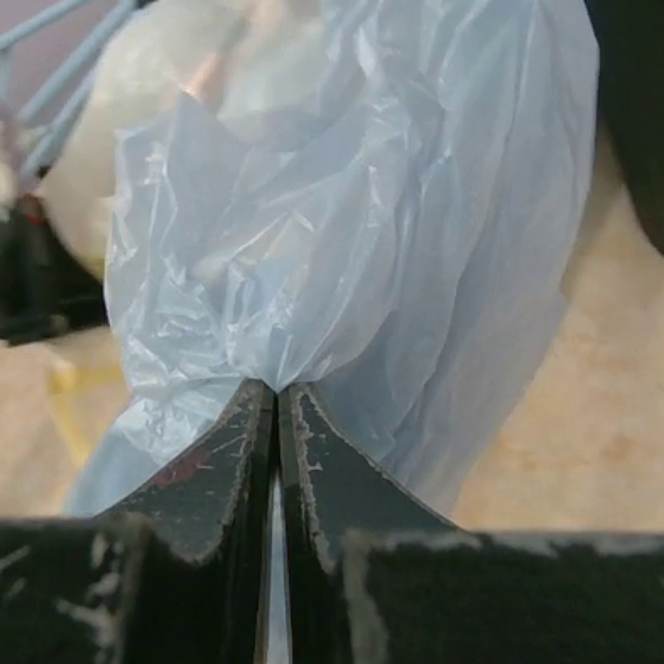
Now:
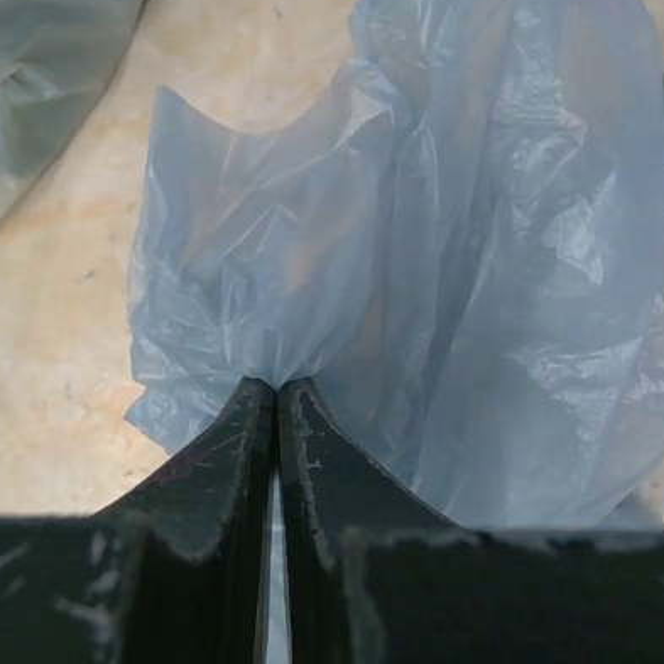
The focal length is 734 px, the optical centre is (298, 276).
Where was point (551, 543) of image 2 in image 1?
on the gripper
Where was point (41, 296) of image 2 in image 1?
hidden
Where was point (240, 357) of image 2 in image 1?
moved
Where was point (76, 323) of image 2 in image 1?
hidden
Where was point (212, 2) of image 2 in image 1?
hidden
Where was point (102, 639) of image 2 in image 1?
on the gripper
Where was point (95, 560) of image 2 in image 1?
on the gripper
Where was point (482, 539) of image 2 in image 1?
on the gripper
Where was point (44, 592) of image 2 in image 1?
on the gripper
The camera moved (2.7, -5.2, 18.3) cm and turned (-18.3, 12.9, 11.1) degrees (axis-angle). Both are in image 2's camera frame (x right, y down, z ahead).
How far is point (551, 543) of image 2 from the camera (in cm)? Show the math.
Match in image 1: it moves with the camera, so can't triangulate
Depth by eye ≈ 3.3 cm
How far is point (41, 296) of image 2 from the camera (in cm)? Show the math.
Match in image 1: hidden, so can't triangulate
Depth by eye ≈ 33.9 cm
